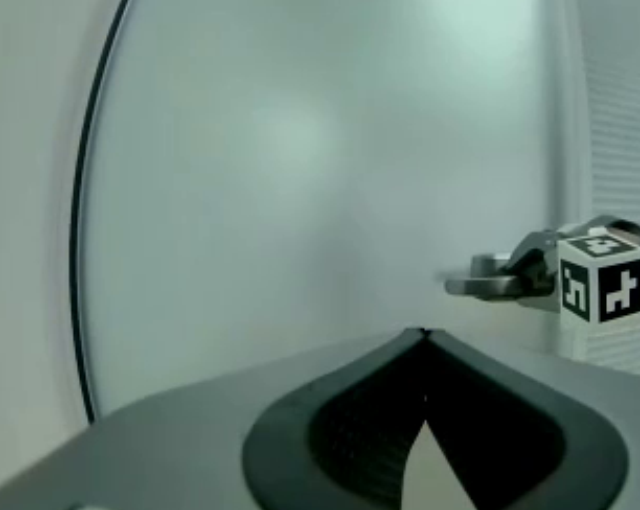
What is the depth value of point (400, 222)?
19.0 in
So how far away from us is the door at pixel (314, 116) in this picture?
18.9 in
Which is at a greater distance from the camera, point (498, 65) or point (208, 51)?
point (208, 51)
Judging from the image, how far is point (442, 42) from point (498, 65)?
4.3 in
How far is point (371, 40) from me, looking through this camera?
17.7 in
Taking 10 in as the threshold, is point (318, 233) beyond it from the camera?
yes
